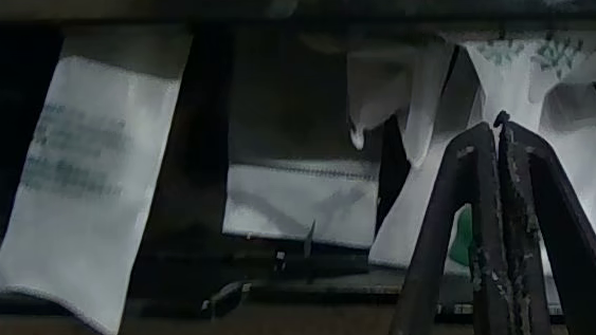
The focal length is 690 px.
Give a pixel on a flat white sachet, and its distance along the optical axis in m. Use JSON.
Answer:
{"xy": [296, 141], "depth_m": 0.178}

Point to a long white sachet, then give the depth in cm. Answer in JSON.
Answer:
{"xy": [78, 185], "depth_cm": 14.8}

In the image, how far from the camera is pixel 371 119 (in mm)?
159

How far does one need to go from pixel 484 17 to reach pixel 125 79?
7.3cm

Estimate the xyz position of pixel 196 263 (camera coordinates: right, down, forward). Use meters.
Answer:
(-0.025, 0.025, 0.182)

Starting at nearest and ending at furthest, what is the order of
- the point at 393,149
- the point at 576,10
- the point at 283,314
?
1. the point at 576,10
2. the point at 393,149
3. the point at 283,314

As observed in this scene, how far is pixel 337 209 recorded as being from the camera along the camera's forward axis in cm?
17.7

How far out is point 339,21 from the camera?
0.417 feet

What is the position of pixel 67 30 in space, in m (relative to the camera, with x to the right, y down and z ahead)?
(-0.045, -0.027, 0.149)

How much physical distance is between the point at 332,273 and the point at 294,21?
66mm

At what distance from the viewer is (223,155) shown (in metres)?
0.186

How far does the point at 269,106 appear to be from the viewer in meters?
0.179

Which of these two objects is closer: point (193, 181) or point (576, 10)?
point (576, 10)

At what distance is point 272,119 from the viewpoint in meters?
0.179

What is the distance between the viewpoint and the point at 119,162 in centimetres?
14.7

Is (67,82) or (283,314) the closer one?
(67,82)

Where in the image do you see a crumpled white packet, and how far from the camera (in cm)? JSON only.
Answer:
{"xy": [576, 109], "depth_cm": 14.9}

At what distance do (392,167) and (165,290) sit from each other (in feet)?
0.196

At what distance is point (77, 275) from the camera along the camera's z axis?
0.484ft

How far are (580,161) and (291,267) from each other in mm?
75
